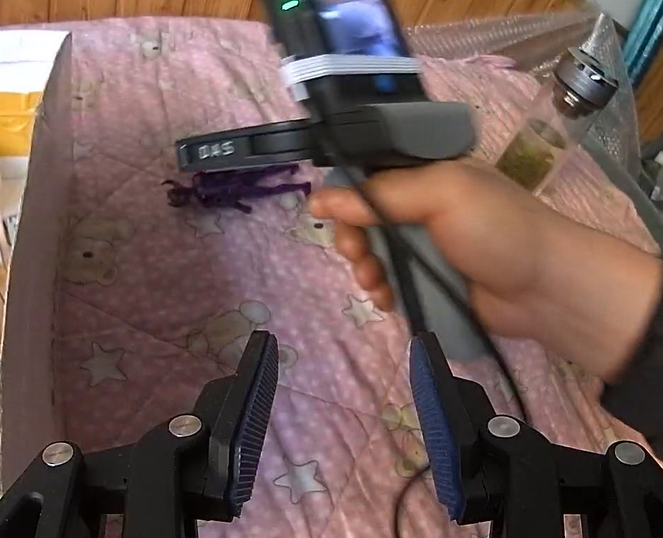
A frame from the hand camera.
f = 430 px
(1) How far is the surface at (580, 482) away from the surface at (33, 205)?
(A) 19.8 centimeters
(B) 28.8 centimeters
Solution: (A)
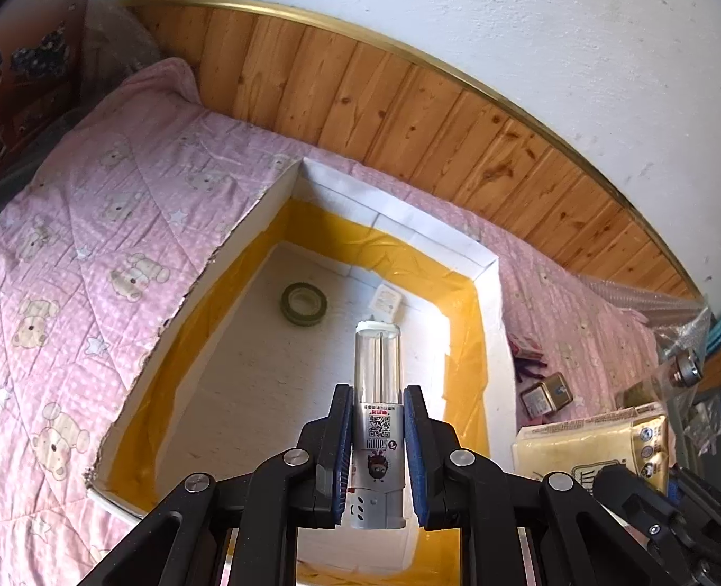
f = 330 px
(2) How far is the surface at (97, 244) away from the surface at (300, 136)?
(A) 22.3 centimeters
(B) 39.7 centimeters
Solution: (B)
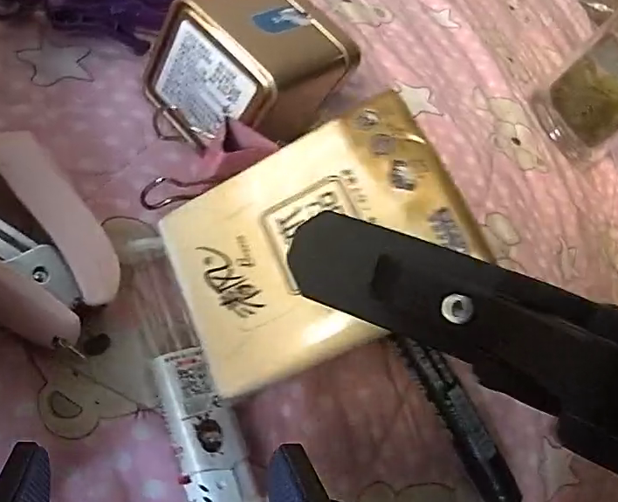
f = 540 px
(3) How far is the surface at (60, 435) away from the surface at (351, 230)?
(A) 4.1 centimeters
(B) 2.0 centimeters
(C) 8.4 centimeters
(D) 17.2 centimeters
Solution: (C)
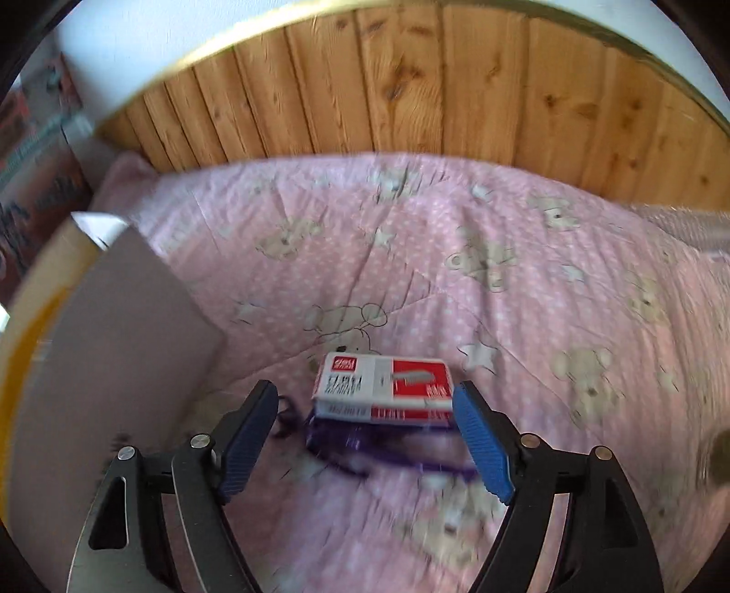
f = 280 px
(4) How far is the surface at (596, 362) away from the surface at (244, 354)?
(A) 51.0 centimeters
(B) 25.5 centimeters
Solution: (B)
